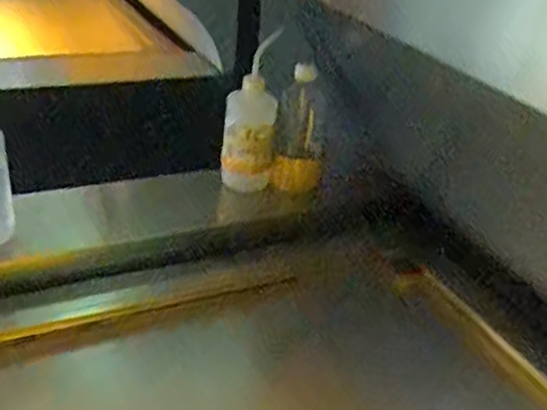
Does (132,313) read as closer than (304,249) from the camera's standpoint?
Yes

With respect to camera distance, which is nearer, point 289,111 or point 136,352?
point 136,352

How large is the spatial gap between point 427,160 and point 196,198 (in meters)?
0.41

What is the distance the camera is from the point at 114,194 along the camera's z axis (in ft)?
3.33

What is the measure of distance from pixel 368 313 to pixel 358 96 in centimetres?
31.6

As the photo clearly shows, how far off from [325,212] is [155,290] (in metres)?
0.28

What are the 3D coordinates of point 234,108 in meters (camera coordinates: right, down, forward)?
(-0.059, -0.147, 1.022)

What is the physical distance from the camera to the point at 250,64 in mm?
993

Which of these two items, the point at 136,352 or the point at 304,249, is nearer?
the point at 136,352

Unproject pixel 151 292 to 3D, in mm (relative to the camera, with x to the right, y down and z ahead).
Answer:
(-157, 113, 870)

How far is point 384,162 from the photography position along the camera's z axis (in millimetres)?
1015

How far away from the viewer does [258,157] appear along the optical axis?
1038mm

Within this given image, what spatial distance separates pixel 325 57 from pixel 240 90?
0.447 ft

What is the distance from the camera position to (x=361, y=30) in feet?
3.13

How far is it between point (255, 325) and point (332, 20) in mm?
442

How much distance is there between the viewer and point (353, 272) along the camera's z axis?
964 mm

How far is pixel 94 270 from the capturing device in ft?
2.83

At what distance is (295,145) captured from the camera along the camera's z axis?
1.03m

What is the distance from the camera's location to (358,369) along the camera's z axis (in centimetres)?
93.7

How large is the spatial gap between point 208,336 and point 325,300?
17.3 centimetres

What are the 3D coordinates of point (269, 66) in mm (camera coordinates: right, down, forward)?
(-6, -210, 1020)
